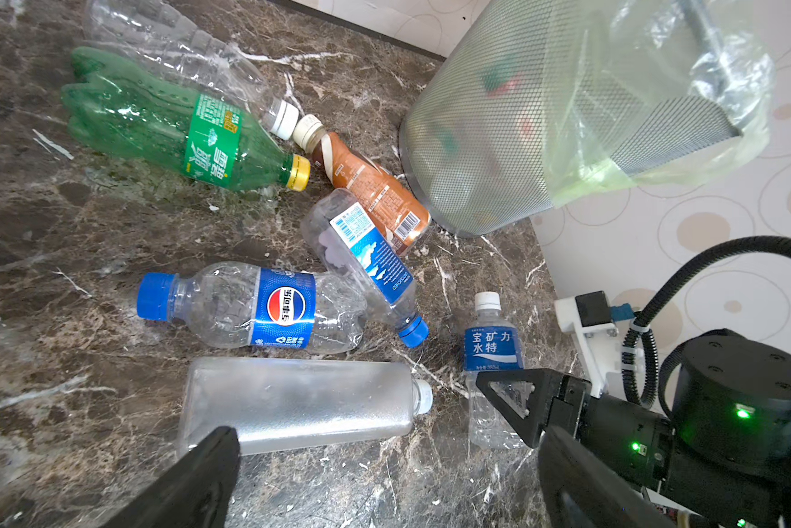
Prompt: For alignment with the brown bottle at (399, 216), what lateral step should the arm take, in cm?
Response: Right by 1.5 cm.

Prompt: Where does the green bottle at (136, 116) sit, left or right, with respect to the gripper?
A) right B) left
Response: B) left

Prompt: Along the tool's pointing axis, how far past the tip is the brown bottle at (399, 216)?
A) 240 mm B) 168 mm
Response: A) 240 mm

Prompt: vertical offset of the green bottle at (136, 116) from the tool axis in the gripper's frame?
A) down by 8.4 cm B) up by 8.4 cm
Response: B) up by 8.4 cm

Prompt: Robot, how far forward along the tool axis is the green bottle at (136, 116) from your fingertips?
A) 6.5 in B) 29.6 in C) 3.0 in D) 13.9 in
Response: A) 6.5 in

